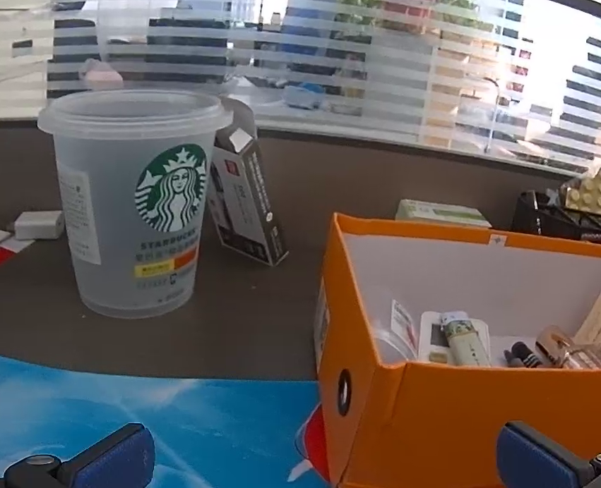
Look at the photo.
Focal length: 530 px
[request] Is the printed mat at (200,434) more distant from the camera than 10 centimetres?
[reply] yep
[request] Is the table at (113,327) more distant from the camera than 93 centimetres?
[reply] nope
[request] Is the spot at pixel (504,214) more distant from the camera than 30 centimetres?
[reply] yep
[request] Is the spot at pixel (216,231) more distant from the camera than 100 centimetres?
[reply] nope
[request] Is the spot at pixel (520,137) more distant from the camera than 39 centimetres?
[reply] yep
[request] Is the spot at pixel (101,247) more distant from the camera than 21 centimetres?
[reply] yep
